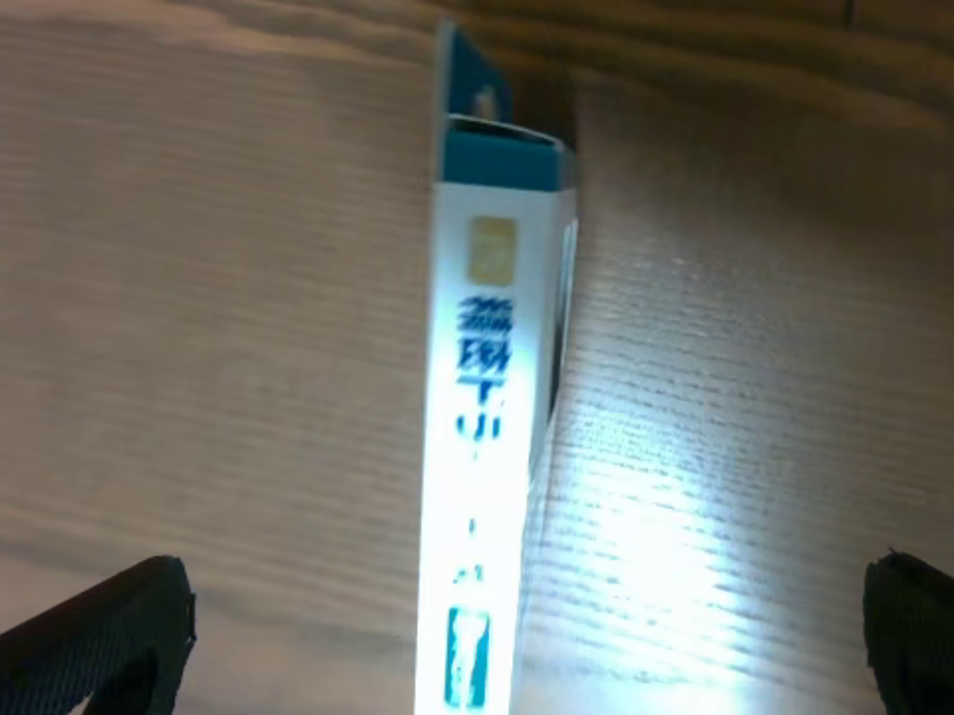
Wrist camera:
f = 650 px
fingertip move to the box at (501, 231) = left: 0.7 centimeters; up: 4.4 centimeters; forward: 3.7 centimeters
